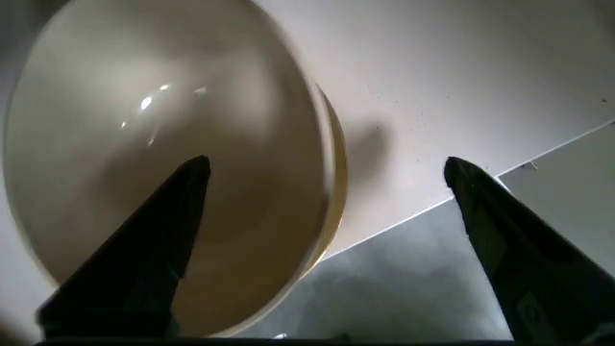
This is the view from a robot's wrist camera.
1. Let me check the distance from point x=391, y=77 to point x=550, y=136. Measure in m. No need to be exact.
0.08 m
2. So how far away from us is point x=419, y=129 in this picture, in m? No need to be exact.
0.16 m
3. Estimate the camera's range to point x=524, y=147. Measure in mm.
150 mm
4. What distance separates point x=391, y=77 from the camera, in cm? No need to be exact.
16 cm
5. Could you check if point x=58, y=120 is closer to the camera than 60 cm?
yep
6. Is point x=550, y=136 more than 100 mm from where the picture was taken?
yep
